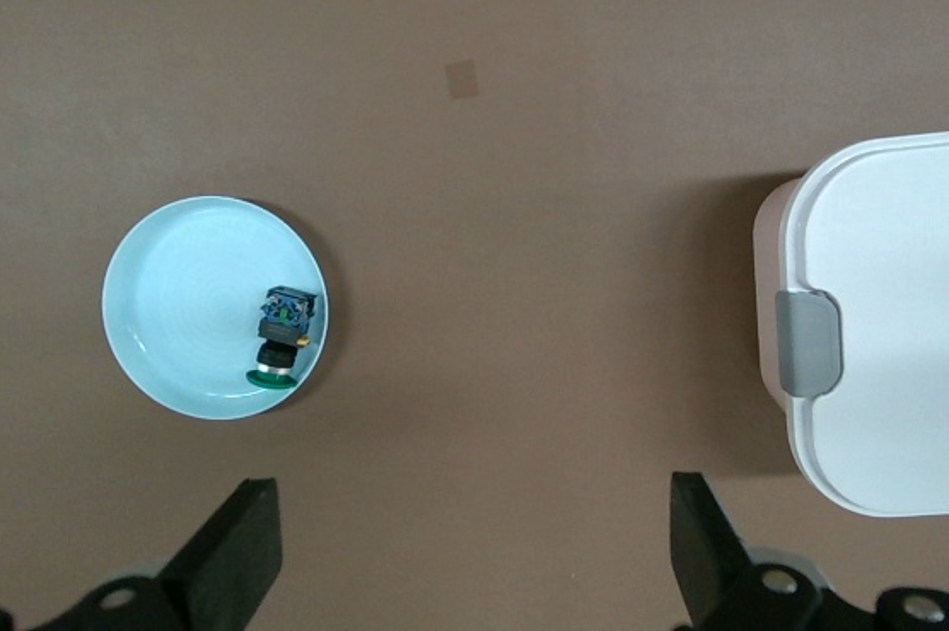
[request] So how far away from us is the light-blue plate in this picture? No need to be exact.
[reply] The camera is separated from the light-blue plate by 551 mm.
[request] Do you know how wide the light-blue plate is? No need to be exact.
[reply] The true width of the light-blue plate is 184 mm.
